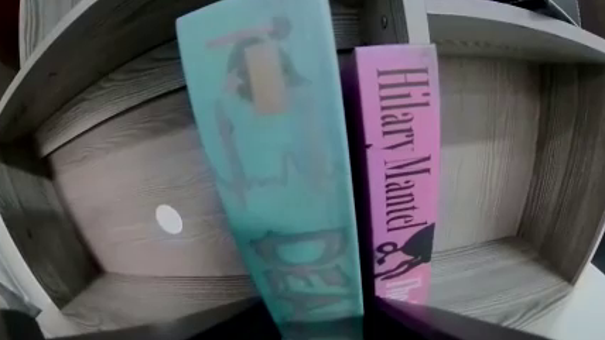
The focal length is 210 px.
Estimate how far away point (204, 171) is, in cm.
24.7
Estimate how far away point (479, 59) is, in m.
0.191
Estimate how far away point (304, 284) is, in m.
0.072
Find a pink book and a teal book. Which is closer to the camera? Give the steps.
Pink book: at (397, 103), depth ≈ 6.9 cm
Teal book: at (256, 52), depth ≈ 4.6 cm
Compare the depths: 4.6 < 6.9
Answer: teal book
